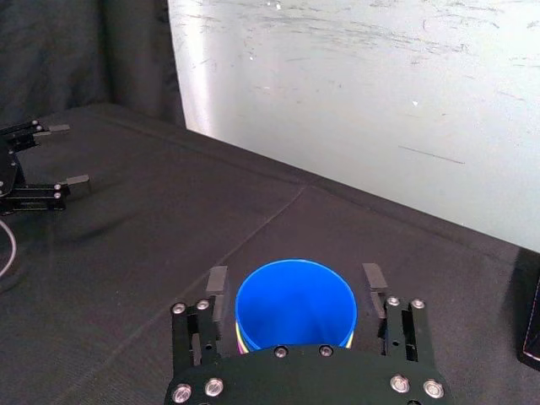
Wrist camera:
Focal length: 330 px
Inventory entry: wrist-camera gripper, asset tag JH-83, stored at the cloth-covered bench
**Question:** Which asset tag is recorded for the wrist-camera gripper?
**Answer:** The asset tag recorded for the gripper is JH-83.

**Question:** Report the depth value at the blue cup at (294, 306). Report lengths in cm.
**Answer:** 21.6 centimetres

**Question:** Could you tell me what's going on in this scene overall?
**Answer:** A black robot gripper is positioned around a blue cup on a surface covered in dark cloth. A scuffed, pale metallic-looking panel stands behind it, and part of another black gripper shows at the left edge.

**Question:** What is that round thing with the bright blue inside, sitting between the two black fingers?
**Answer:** A cup

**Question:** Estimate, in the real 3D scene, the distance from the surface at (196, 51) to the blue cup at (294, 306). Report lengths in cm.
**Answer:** 87.5 centimetres

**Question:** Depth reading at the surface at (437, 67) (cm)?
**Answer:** 55.1 centimetres

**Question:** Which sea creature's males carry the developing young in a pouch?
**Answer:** The seahorse

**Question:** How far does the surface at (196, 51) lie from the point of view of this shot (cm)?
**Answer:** 90.3 centimetres

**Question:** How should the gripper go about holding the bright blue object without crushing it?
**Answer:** Squeeze its sides gently and evenly

